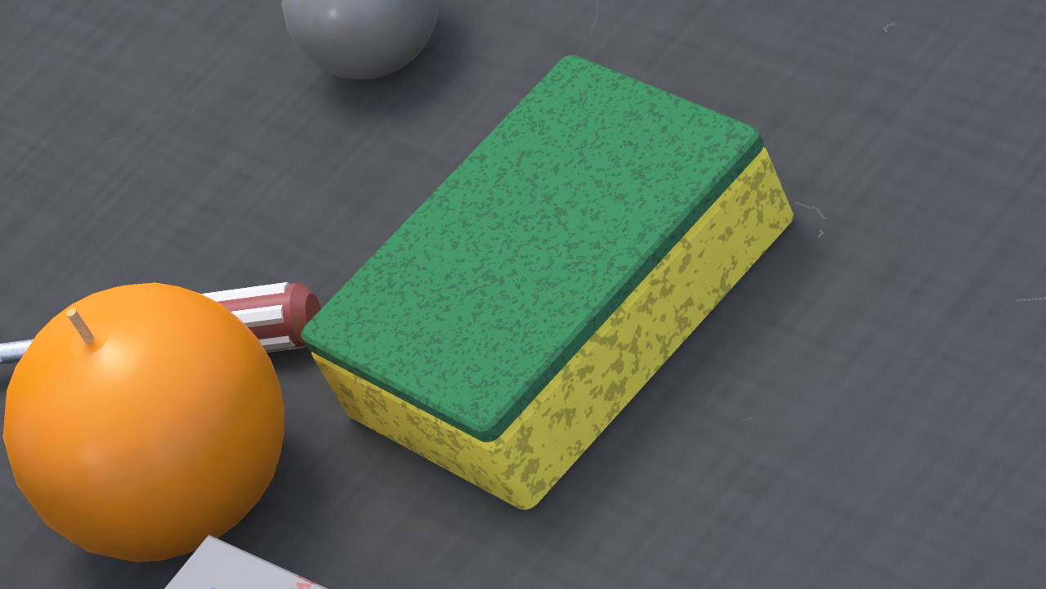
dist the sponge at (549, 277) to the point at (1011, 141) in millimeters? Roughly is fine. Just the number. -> 121
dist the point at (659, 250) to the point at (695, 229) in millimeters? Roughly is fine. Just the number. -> 13
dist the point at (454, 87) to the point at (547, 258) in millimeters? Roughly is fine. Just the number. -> 117
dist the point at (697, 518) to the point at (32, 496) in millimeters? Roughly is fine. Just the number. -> 159
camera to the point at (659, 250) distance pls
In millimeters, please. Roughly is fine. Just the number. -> 763
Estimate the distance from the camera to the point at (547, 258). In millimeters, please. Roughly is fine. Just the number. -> 771
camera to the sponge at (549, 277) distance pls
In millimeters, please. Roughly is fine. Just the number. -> 766
